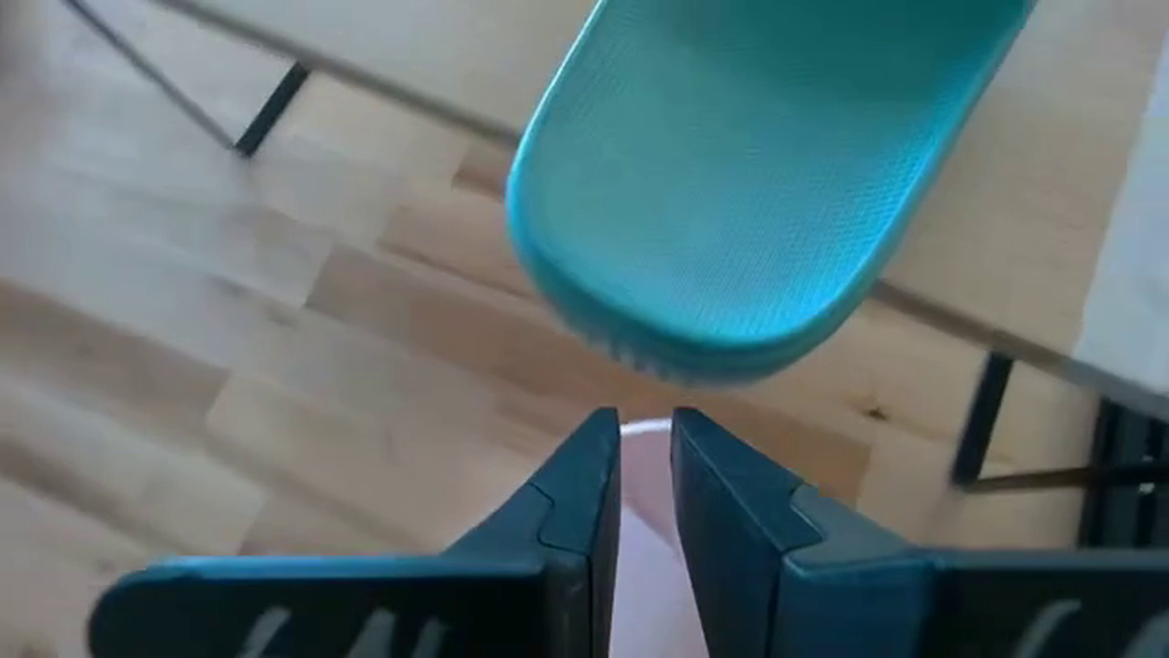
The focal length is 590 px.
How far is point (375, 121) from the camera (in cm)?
34.3
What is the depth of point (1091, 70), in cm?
15.3
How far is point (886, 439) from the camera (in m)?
0.275
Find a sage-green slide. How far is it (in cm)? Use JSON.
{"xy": [744, 127], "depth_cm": 12.6}
